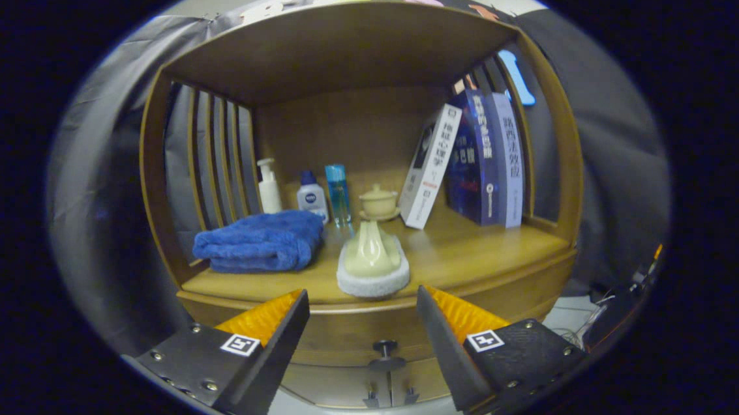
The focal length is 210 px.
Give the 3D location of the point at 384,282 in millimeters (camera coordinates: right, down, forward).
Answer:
(14, 77, 180)

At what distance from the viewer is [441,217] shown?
409 millimetres

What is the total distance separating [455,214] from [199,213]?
0.474 m

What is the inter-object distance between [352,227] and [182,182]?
555mm

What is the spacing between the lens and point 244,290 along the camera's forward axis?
7.90 inches

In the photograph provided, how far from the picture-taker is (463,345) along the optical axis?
0.066 m

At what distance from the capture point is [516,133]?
0.262m

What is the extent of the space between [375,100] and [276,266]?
18.93 inches

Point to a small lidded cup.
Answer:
(377, 204)

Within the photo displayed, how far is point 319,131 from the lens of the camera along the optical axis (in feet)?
1.608

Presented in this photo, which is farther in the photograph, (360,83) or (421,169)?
(360,83)

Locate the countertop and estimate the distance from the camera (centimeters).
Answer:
(483,253), 23.3 centimeters

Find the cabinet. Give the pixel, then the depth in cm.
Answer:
(360, 333), 17.6 cm

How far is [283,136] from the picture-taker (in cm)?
48.8

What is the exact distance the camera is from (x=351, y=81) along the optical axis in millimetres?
415

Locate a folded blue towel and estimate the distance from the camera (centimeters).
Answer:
(261,240), 23.4 centimeters

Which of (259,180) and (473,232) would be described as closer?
(473,232)

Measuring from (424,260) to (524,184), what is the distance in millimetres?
226

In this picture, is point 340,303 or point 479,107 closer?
point 340,303

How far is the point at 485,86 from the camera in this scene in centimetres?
31.0

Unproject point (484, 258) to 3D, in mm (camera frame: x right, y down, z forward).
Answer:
(137, 69, 222)
